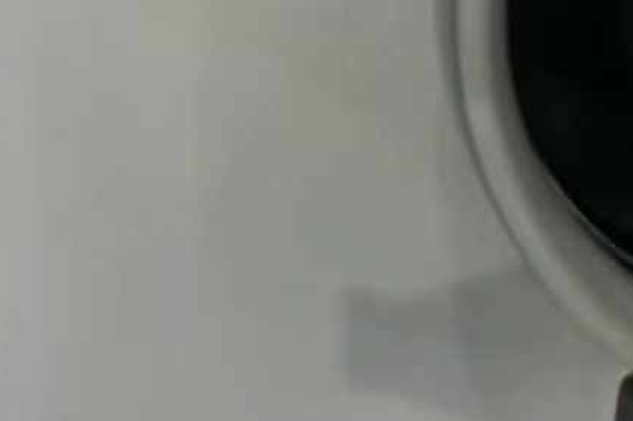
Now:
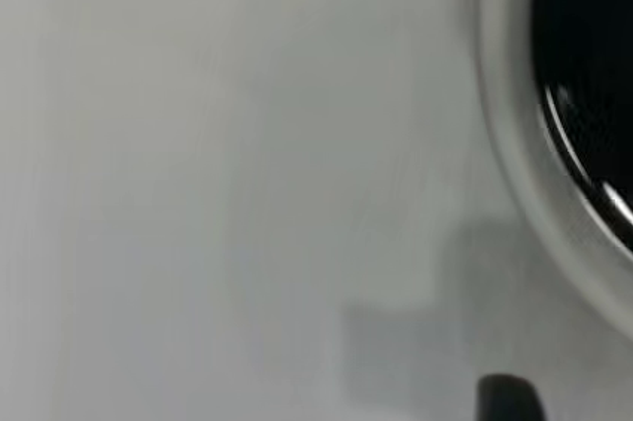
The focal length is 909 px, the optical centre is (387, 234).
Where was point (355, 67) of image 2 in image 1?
out of view
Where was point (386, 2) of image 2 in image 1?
out of view
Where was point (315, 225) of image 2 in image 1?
out of view
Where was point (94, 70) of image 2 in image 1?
out of view
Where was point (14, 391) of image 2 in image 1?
out of view
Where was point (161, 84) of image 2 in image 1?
out of view
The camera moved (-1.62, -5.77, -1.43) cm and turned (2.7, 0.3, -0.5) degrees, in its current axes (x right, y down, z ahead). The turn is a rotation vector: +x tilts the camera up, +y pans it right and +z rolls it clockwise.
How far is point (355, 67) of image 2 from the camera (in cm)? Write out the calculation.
In image 1: out of view, so can't triangulate
Depth by eye ~ 21.3 cm
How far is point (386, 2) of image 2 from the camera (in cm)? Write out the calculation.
In image 1: out of view, so can't triangulate
Depth by eye ~ 20.8 cm
